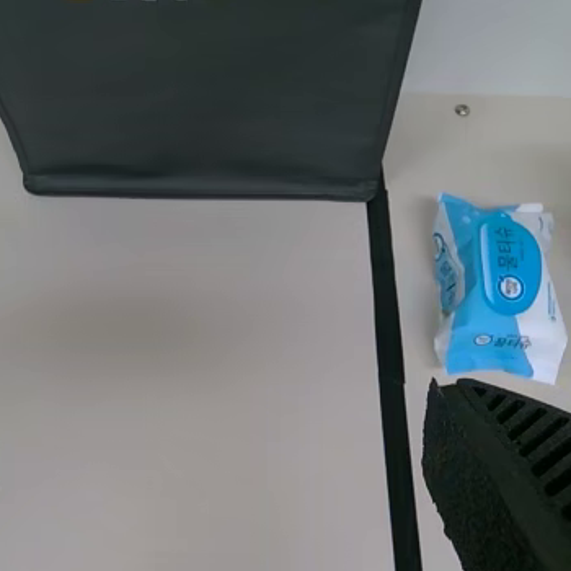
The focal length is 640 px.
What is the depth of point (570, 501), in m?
0.080
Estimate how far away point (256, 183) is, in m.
0.526
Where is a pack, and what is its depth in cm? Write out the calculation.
Location: (501, 322)
Edge pixels: (498, 208), (501, 370)
Apparent size = √((501 - 498)² + (370 - 208)²) = 162 px
Real size ≈ 11.8 cm
Depth = focal length · real size / apparent size = 640 · 11.8 / 162 = 46.6 cm
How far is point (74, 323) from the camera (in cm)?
48.4
